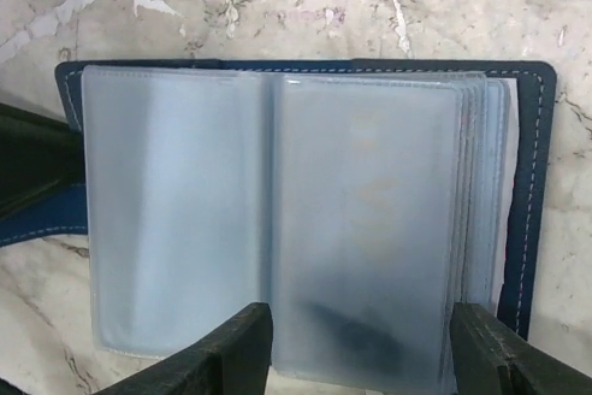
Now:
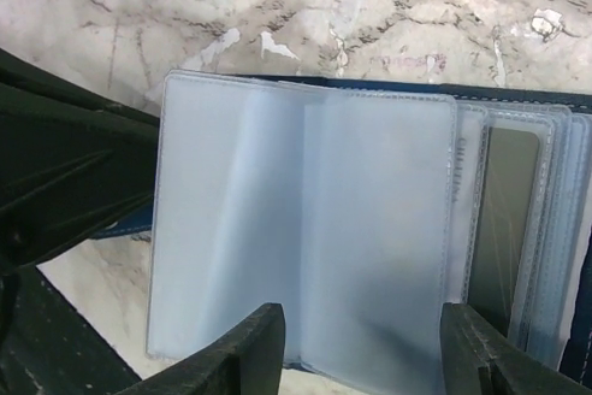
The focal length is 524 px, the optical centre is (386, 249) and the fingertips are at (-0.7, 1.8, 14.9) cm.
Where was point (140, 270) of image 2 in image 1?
[3, 268]
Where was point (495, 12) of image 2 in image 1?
out of view
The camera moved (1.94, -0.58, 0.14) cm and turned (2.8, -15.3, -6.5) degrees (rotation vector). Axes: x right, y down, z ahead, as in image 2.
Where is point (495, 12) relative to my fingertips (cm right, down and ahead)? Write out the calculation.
Same point in image 1: out of view, so can't triangulate
Depth ≈ 14.5 cm
Right of the camera = (x - centre x) · depth / focal length = (495 - 386) · 14.5 / 524 = 3.0 cm
Down from the camera = (y - centre y) · depth / focal length = (12 - 249) · 14.5 / 524 = -6.6 cm
From the fingertips = (right, down, depth) - fingertips = (3.0, -6.6, 14.5) - (-0.7, 1.8, 14.9) = (3.7, -8.4, -0.4) cm
Is that point where the fingertips would close? no
